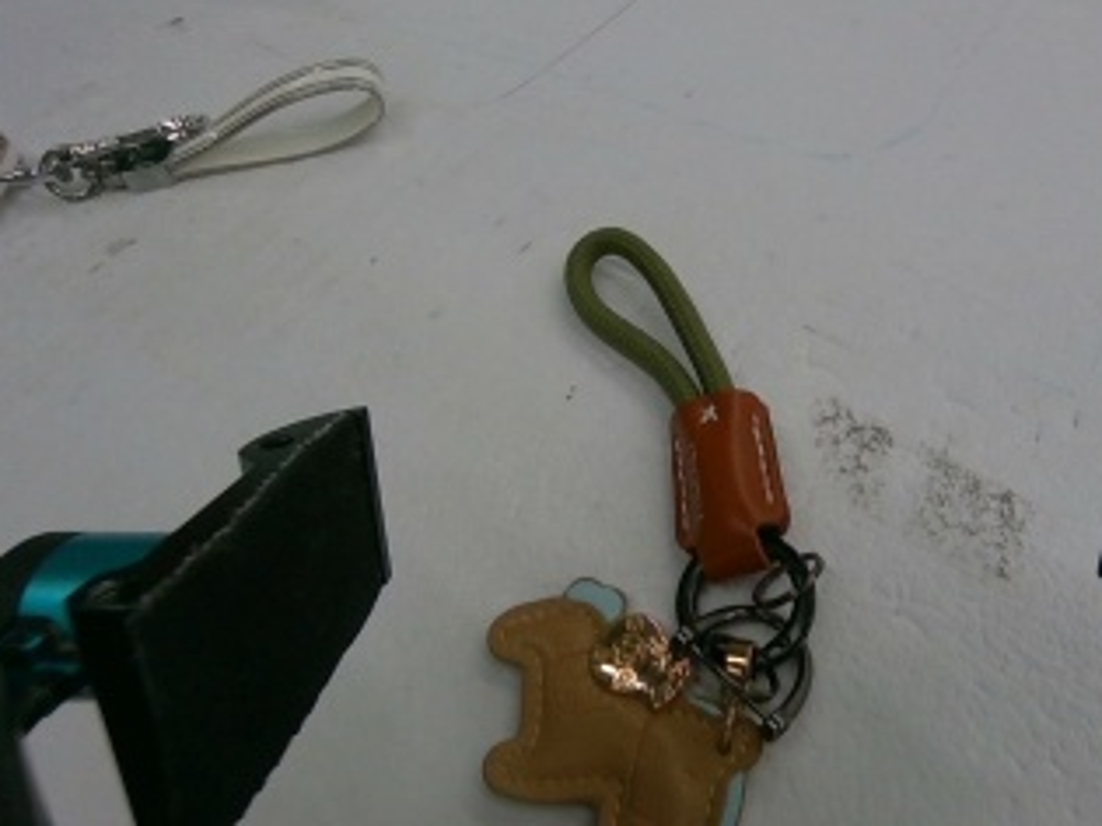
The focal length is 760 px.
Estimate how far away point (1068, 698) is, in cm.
13.8
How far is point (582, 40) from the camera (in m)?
0.285
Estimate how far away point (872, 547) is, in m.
0.158
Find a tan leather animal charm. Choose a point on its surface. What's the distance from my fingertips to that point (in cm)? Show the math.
Where the fingertips would meet: at (720, 449), depth ≈ 11.2 cm
Tan leather animal charm: at (603, 750), depth ≈ 13.4 cm
Forward = object depth - fingertip depth = 13.4 - 11.2 = 2.2 cm
Right of the fingertips ≈ -1.9 cm
Down from the fingertips ≈ 5.5 cm
Distance = √(forward² + right² + down²) = √(2.2² + (-1.9)² + 5.5²) = 6.2 cm
